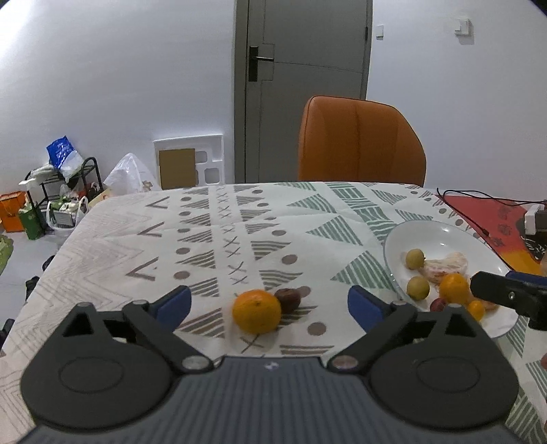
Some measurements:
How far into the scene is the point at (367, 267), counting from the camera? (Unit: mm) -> That's 290 millimeters.
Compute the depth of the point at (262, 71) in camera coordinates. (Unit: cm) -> Estimated at 136.1 centimeters.
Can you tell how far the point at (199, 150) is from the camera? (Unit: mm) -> About 1559 millimeters from the camera.
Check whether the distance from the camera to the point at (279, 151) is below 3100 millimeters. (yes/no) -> yes
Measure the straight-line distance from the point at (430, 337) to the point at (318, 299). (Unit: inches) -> It comes to 7.6 inches.
